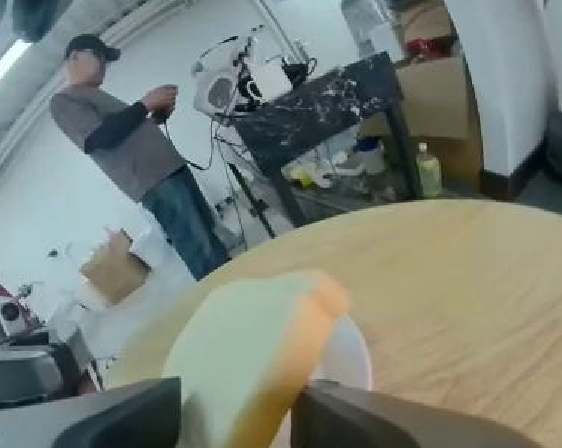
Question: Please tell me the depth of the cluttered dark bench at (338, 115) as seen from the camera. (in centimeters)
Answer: 55.9 centimeters

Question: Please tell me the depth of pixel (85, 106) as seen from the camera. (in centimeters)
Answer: 63.0 centimeters

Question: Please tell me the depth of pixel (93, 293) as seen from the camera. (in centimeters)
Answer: 211.9 centimeters

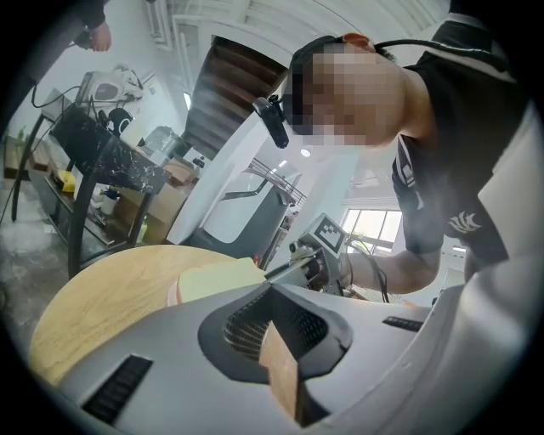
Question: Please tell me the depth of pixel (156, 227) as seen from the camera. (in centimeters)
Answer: 71.3 centimeters

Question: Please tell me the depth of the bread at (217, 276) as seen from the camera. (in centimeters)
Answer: 17.8 centimeters

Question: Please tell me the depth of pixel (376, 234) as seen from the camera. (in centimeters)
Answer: 433.4 centimeters

